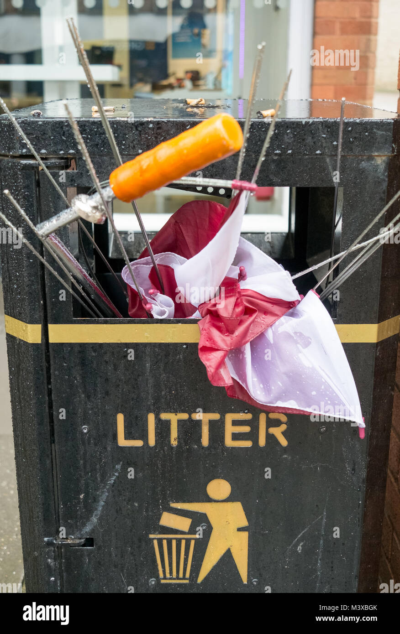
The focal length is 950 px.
(1) how big is the orange plastic grip seen at 177,157 lengthwise
Solution: 0.5 ft
(2) Would the orange plastic grip seen at 177,157 make it through a 0.054 ft-wide passage?
Solution: no
(3) What's the range from the camera to the orange plastic grip seen at 177,157?
Solution: 3.1 ft
(4) I'm curious how long the bin opening seen at 280,242 is.
Solution: 1.4 ft
(5) Give an estimate of the distance between the orange plastic grip seen at 177,157 and the bin opening seen at 280,242.
Solution: 2.2 ft
